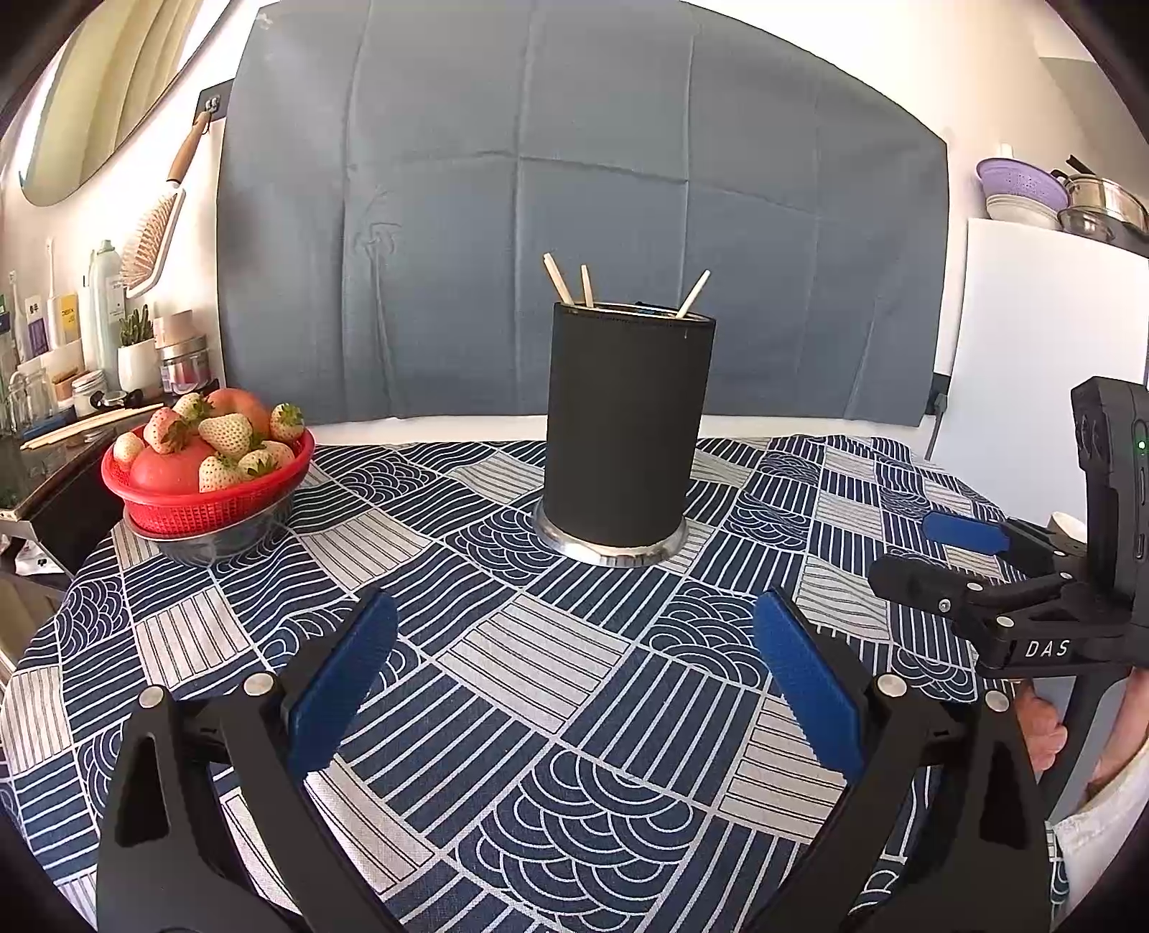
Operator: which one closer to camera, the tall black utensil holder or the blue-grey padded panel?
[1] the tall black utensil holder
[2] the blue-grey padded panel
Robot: [1] the tall black utensil holder
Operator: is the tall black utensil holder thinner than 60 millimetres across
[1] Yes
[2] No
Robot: [2] No
